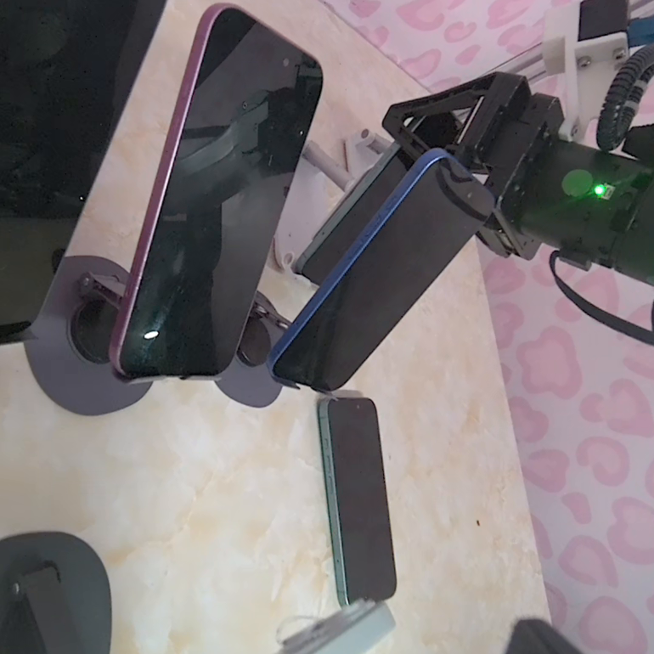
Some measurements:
If a pan meant to centre the black stand at pixel x=33, y=586 went the wrong way, which edge of the view would the black stand at pixel x=33, y=586 drift toward, left or right?
(1) right
(2) left

2

If the camera swivels sideways, in which direction, left or right, is the black stand at pixel x=33, y=586 lost before it is ever centred?
(1) right
(2) left

1

Suppose you trimmed away the left half of the picture. Would most of the blue phone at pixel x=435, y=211 remain?
(1) yes
(2) no

1

With the camera turning rightward, would whatever is at the centre of the current view leave the shot later or earlier than the blue phone?
(1) later
(2) earlier

2

